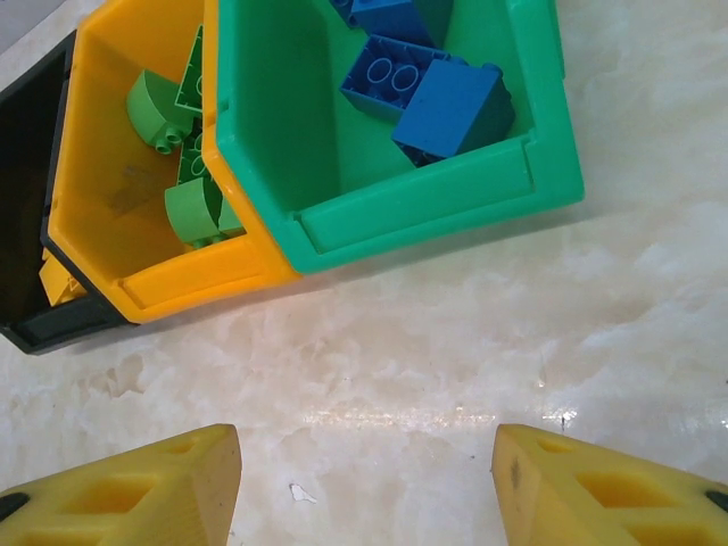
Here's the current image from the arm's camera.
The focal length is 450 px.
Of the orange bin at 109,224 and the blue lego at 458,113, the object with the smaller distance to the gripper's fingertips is the blue lego.
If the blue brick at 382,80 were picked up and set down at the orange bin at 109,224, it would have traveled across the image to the left.
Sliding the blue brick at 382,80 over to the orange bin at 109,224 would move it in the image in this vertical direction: down.
